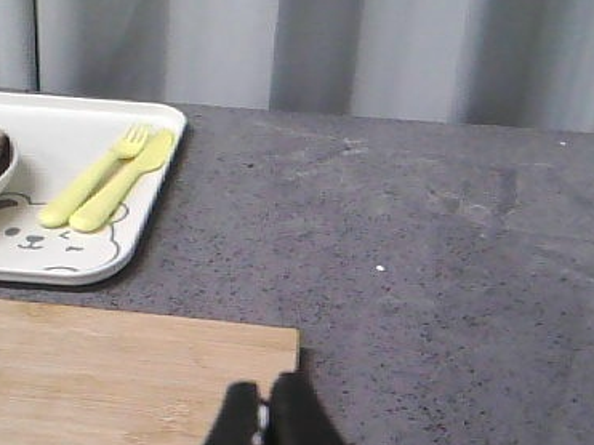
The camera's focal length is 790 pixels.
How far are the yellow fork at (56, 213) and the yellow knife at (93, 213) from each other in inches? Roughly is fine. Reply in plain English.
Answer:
My estimate is 1 in.
